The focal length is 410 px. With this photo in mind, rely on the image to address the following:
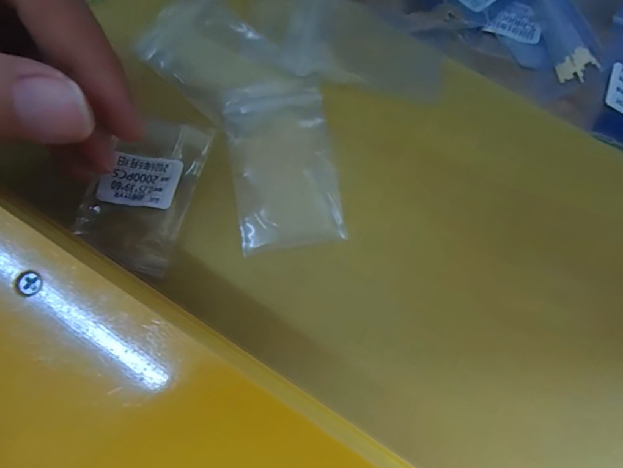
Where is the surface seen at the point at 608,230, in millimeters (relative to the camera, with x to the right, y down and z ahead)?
(109, -1, 151)

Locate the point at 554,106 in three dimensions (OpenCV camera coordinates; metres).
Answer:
(0.100, -0.053, 0.168)

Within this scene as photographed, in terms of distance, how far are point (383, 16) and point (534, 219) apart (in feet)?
0.342

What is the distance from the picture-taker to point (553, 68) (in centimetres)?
17.3

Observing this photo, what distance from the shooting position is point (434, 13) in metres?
0.176

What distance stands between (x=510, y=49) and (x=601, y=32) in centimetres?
4.1

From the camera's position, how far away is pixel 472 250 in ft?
0.502

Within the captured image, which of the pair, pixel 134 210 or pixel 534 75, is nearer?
pixel 134 210

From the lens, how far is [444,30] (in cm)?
17.4

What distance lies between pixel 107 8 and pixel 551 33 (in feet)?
0.626

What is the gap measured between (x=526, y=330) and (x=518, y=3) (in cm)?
14.0

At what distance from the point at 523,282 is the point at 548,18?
118 millimetres

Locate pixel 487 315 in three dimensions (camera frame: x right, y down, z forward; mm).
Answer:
(64, 29, 148)

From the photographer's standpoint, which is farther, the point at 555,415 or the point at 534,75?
the point at 534,75

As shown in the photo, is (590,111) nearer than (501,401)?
No

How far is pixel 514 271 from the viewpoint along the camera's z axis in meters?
0.151

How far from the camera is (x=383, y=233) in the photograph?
0.495 feet

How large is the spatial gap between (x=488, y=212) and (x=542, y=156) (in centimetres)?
3.0

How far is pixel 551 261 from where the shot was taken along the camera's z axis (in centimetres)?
15.0

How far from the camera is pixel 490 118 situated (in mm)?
159

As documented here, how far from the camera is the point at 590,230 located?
0.151m
